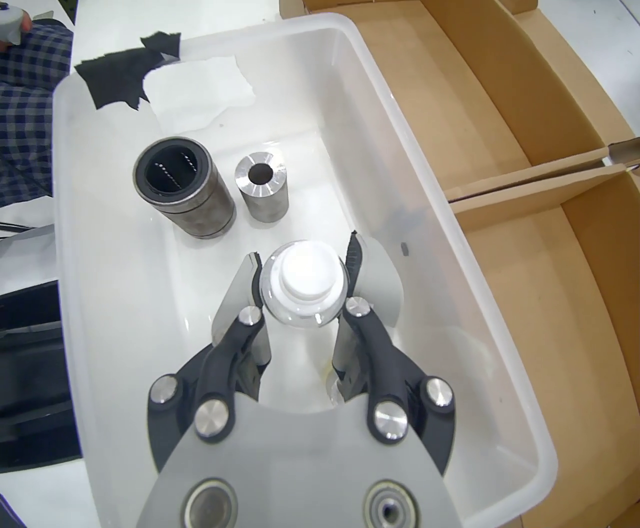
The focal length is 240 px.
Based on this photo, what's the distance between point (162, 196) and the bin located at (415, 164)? The direct distance between point (162, 196) and the bin located at (415, 164) works out to 6.0 in.
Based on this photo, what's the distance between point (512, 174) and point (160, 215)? The direct distance between point (512, 174) and point (160, 215) works out to 11.3 in.
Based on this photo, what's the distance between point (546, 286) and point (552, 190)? The direct distance between point (546, 286) and point (552, 190) works out to 3.9 in.
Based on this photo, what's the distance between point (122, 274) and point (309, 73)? The direct distance between point (122, 274) and point (309, 73) works out to 7.8 in.
